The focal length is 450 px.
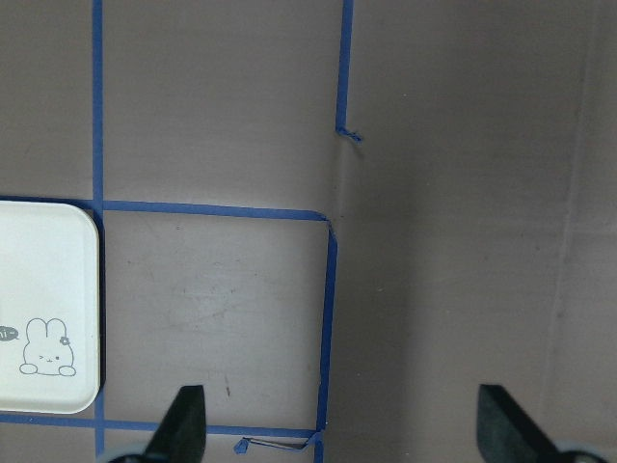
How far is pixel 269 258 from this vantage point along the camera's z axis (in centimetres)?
46.1

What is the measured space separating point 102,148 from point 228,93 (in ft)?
0.448

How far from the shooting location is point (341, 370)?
0.478 m

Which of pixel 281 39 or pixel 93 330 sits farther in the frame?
pixel 93 330

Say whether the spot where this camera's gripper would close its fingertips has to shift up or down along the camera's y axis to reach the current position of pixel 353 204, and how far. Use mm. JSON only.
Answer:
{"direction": "up", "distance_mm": 87}

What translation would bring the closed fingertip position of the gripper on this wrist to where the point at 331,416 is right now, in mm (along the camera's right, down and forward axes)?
(9, 141, 325)

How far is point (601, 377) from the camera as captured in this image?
1.582ft

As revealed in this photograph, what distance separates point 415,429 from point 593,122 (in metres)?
0.368

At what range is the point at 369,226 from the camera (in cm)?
45.7

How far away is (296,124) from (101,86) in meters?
0.194

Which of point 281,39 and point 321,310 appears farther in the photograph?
point 321,310

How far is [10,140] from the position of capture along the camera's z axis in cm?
44.3

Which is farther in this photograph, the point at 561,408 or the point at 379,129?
the point at 561,408

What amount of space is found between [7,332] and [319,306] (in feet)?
1.080

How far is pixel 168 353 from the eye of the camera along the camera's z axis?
47.4cm

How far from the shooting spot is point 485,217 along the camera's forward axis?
457 millimetres

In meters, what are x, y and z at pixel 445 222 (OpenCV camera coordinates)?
(0.138, -0.011, 0.457)

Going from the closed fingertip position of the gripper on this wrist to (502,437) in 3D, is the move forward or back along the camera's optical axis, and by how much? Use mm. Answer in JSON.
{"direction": "back", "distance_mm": 33}

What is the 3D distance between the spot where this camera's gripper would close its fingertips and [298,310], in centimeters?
31.1

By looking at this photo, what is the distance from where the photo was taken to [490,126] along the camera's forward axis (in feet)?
1.459

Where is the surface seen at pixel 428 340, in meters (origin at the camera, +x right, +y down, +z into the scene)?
(0.125, 0.113, 0.474)

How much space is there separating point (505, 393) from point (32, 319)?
0.482m

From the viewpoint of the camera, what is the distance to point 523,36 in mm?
434

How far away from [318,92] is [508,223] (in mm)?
234

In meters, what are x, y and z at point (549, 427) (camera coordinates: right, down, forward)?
(0.263, 0.214, 0.490)
